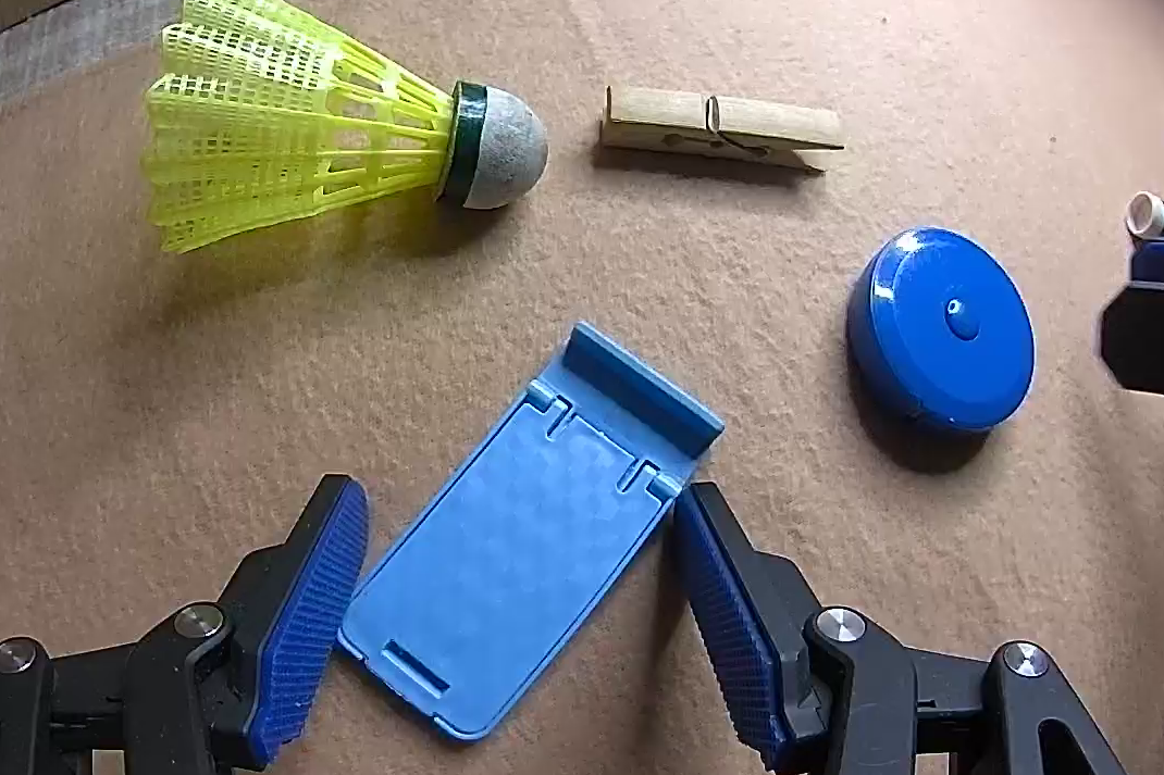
If someone slid the light blue phone stand at pixel x=530, y=554 over to the yellow shuttlecock, would it travel up or down in the frame?
up
In the image, should the yellow shuttlecock move up or down to reach the round blue tape measure?
down
In this gripper camera view, is the light blue phone stand at pixel x=530, y=554 too wide to fit between fingers that open to 2 cm? Write 1 for yes and 0 for no.
1
Which direction, right or left, gets the round blue tape measure over to the yellow shuttlecock?
left
Pretend the robot grabs the wooden clothespin and brings it to the round blue tape measure. Does the gripper carry it left or right in the frame?
right
In terms of the image's left and right, which way does the light blue phone stand at pixel x=530, y=554 go to reach the round blue tape measure?
right
Looking from the wooden clothespin in the image, is the round blue tape measure up or down?
down
